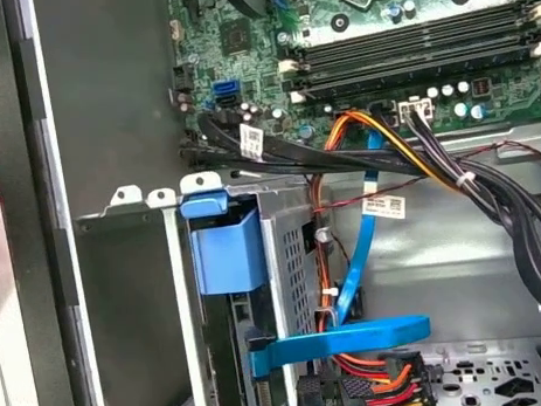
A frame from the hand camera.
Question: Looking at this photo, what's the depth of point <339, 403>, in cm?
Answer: Looks like 13.4 centimetres.

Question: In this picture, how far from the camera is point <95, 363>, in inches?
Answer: 7.6 inches or so.

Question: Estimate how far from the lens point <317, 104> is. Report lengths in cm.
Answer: Maybe 30.8 centimetres.

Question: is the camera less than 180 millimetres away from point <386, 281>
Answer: No.

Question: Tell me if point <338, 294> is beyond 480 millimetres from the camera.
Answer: No.

